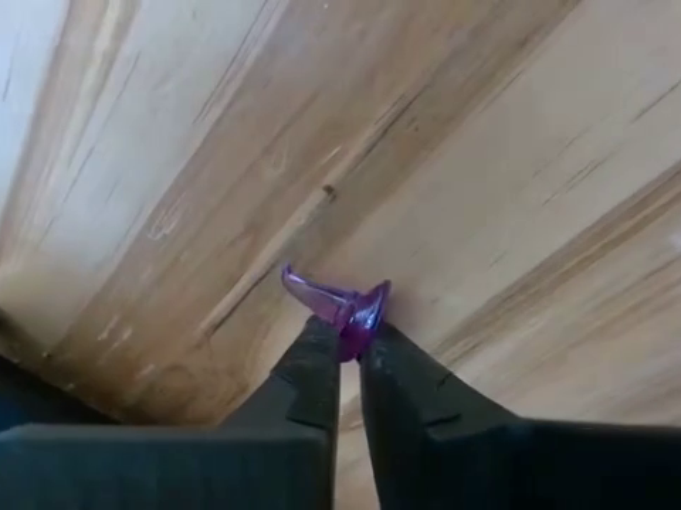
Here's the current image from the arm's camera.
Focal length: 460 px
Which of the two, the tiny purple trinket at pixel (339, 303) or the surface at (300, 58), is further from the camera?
the tiny purple trinket at pixel (339, 303)

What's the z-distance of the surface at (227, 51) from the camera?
approx. 0.071 metres

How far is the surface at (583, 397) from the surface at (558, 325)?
approx. 0.021 metres

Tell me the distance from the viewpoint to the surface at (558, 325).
approx. 0.091 metres

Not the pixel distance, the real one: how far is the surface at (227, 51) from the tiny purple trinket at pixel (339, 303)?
approx. 0.052 metres

